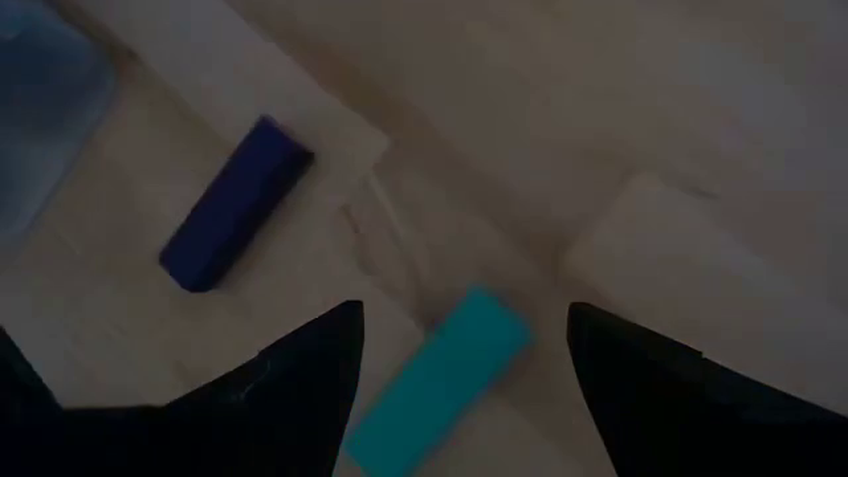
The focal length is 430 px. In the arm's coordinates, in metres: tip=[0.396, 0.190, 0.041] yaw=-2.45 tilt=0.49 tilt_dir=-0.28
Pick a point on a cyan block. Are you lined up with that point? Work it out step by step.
Cyan block: at (445, 371)
Where the gripper would land: (491, 300)
Gap right in the picture ≈ -0.015 m
Gap up in the picture ≈ -0.025 m
Picture right, in the arm's axes = (cos(yaw), sin(yaw)) = (cos(-2.45), sin(-2.45)) = (-0.770, -0.638)
Picture up, in the arm's axes = (-sin(yaw), cos(yaw)) = (0.638, -0.770)
Move = gap right * picture right + gap up * picture up = -0.015 * (-0.770, -0.638) + (-0.025) * (0.638, -0.770) = (-0.004, 0.029) m
New position = tip + move = (0.396, 0.190) + (-0.004, 0.029) = (0.392, 0.219) m
Distance to move = sqrt((-0.004)^2 + 0.029^2) = 0.029 m
Lined up (within 0.02 m)? 0.029 >= 0.02, so no
